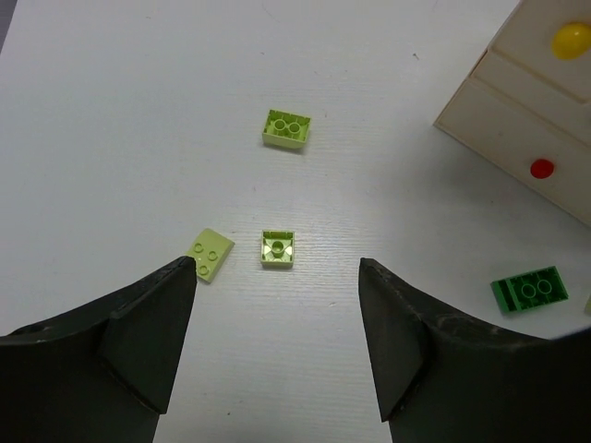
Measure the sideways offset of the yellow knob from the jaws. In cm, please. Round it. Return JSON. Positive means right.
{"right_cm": 16}
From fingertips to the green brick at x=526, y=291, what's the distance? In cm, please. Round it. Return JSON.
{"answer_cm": 30}
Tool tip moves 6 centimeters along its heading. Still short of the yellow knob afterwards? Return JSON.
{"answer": true}
